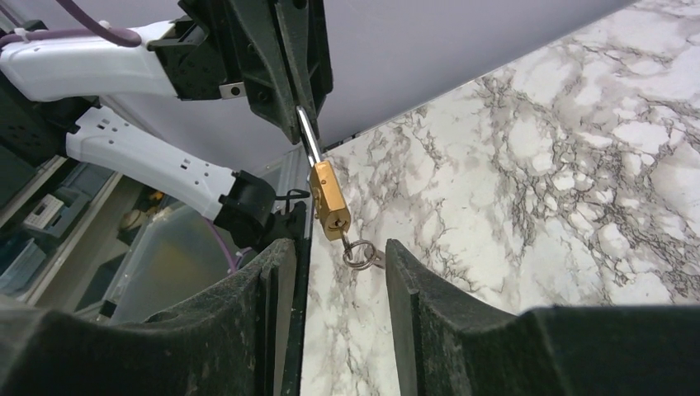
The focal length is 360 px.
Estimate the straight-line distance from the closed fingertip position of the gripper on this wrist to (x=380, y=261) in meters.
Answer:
0.338

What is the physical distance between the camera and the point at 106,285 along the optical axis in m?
2.262

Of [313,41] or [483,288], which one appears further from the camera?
[483,288]

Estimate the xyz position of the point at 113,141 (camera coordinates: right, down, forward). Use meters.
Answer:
(-0.290, -0.071, 0.432)

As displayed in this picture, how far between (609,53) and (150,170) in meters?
0.652

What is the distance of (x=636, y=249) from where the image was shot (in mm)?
331

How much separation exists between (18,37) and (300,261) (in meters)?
0.416

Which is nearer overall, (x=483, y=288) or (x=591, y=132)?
(x=483, y=288)

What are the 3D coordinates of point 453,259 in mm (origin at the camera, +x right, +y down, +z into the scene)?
(121, 71, 426)

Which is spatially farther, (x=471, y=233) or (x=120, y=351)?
(x=471, y=233)

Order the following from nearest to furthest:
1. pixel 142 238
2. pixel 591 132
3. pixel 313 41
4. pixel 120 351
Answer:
1. pixel 120 351
2. pixel 313 41
3. pixel 591 132
4. pixel 142 238

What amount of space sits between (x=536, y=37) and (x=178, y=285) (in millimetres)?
819

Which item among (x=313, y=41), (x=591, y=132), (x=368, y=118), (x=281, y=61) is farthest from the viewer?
(x=368, y=118)

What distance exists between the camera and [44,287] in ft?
5.590

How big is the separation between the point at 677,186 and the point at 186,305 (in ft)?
1.471

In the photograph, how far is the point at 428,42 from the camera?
64.5 centimetres

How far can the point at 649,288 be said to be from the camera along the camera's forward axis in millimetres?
307

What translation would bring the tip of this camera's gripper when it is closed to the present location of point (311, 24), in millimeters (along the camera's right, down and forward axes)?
(-21, -132, 80)

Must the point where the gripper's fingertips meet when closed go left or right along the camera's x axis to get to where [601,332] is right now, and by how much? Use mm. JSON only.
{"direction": "right", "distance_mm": 28}

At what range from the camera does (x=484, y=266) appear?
1.309 ft

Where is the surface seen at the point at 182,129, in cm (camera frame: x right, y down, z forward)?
(-36.3, -15.2, 76.2)

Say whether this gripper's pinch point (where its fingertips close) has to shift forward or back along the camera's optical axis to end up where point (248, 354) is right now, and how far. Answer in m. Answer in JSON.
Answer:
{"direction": "back", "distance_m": 0.066}

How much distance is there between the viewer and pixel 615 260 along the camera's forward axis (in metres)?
0.335

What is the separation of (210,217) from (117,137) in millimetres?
148

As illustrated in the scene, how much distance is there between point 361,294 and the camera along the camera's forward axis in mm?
461

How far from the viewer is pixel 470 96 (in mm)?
610

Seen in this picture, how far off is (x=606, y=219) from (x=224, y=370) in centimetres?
41.1
